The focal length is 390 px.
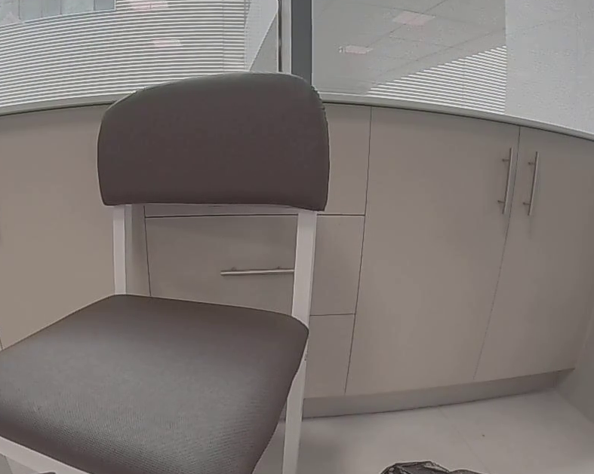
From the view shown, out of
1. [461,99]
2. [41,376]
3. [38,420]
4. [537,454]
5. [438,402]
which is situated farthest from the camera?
[461,99]

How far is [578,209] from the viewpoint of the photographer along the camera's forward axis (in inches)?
36.72

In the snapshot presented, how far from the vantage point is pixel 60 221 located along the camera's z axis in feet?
2.251

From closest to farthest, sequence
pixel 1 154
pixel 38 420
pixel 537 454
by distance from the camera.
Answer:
pixel 38 420 < pixel 1 154 < pixel 537 454

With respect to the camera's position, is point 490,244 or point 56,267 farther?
point 490,244

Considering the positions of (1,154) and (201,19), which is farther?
(201,19)

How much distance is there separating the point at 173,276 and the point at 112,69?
736 millimetres

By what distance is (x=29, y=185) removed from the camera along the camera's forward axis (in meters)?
0.655

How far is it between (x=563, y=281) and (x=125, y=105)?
1.125m

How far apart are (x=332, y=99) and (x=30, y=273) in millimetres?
703

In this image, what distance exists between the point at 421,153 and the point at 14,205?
0.836 m

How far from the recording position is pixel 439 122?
807 millimetres

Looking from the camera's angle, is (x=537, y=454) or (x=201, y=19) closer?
(x=537, y=454)

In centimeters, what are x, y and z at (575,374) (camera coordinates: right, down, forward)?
(90.2, 40.1, 107.4)

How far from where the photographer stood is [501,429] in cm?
96.6

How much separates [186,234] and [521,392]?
3.728ft

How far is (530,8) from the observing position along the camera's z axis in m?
1.235

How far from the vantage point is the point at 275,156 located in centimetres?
57.0

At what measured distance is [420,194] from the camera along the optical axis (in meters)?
0.837

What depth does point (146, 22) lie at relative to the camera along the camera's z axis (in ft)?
3.488

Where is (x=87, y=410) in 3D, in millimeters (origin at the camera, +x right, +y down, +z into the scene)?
(-195, 162, 310)

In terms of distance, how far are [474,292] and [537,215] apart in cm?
24.9

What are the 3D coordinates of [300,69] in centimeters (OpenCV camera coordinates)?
(2.0, -49.8, 114.0)
